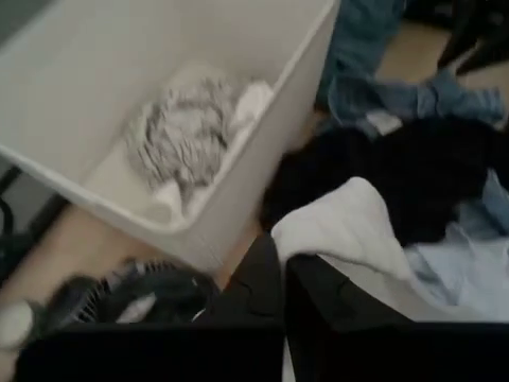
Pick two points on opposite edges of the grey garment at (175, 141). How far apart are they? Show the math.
Actual size ≈ 19.0 cm
Edge pixels: (152, 189), (208, 77)
Size in the image = √((208 - 152)² + (189 - 77)²) = 125 px
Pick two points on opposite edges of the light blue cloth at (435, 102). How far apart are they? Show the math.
Actual size ≈ 23.6 cm
Edge pixels: (330, 107), (502, 100)
Size in the image = √((502 - 330)² + (107 - 100)²) = 172 px
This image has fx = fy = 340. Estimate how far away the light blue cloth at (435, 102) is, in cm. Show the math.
Depth = focal length · actual size / size in the image = 340 · 23.6 / 172 = 46.7 cm
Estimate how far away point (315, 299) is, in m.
0.07
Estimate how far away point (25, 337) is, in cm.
40.3
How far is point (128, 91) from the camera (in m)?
0.52
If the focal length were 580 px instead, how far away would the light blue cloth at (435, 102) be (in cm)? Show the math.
Depth = focal length · actual size / size in the image = 580 · 23.6 / 172 = 79.6 cm
